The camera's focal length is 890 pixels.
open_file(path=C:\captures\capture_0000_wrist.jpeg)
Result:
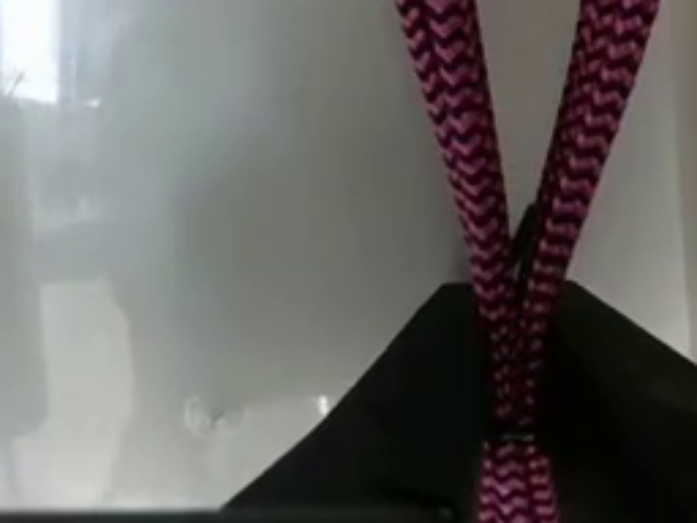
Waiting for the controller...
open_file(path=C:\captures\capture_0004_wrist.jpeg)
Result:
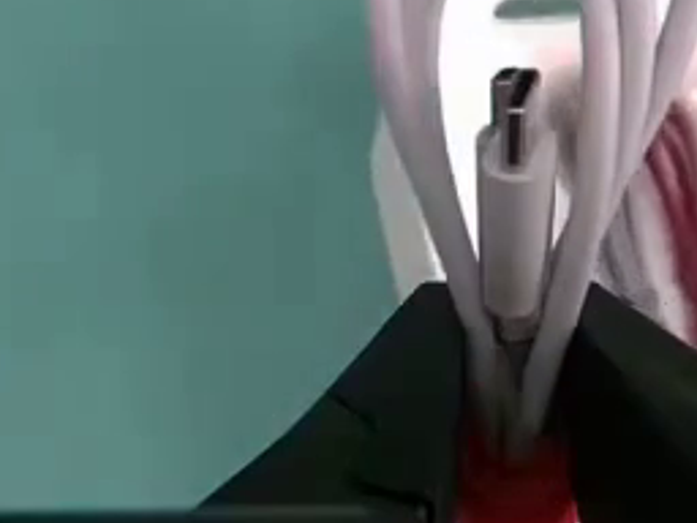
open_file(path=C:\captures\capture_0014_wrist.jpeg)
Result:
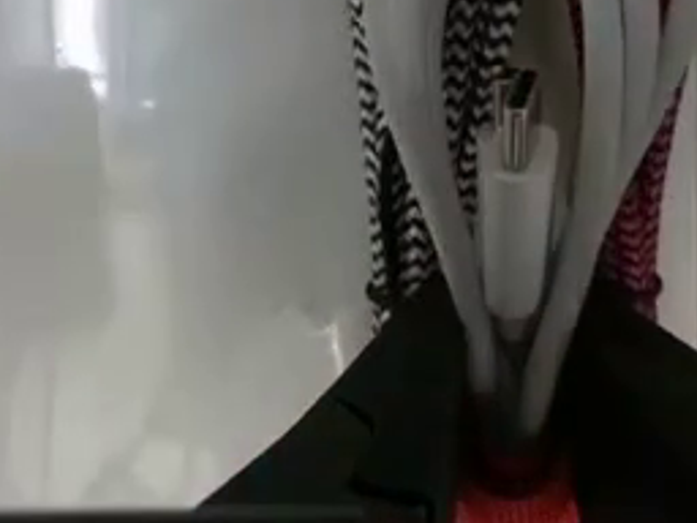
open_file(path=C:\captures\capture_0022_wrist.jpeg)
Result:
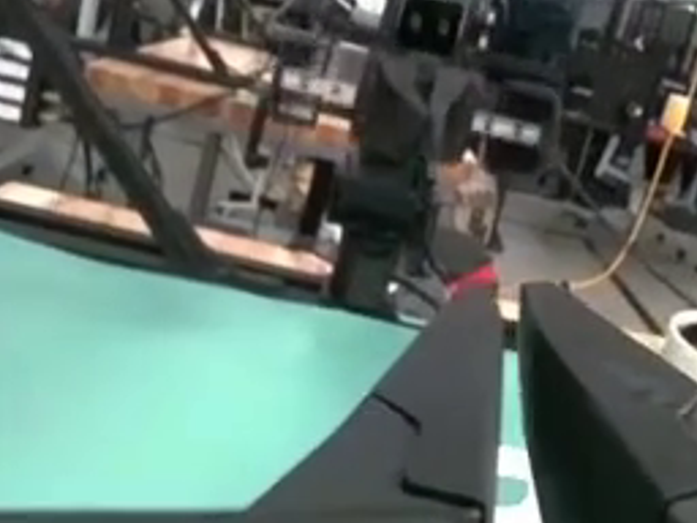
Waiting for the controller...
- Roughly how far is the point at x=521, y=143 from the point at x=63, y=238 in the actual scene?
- Approx. 399 millimeters
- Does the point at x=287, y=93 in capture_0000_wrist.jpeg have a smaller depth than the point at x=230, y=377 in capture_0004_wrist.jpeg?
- Yes
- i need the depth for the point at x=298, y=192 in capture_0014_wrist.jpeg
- Approx. 137 millimeters
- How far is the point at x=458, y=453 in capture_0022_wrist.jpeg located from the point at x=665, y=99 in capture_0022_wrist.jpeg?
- Approx. 4236 millimeters
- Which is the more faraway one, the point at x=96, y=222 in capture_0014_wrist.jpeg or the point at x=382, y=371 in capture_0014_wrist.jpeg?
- The point at x=96, y=222 in capture_0014_wrist.jpeg
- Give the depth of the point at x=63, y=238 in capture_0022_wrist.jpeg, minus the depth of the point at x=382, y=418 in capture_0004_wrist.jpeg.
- 689 millimeters
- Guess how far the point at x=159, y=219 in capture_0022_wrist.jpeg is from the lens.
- Approx. 726 millimeters
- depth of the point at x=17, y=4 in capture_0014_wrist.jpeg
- Approx. 124 millimeters
